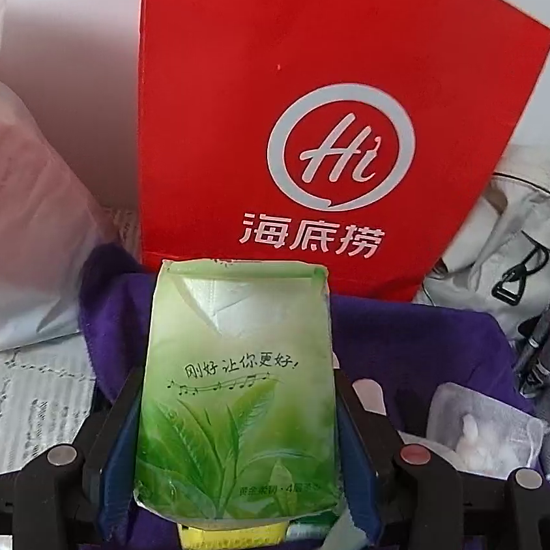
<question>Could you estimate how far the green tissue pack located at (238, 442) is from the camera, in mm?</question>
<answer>Around 95mm.</answer>
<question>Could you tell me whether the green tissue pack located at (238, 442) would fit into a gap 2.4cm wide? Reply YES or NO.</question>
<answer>NO.</answer>
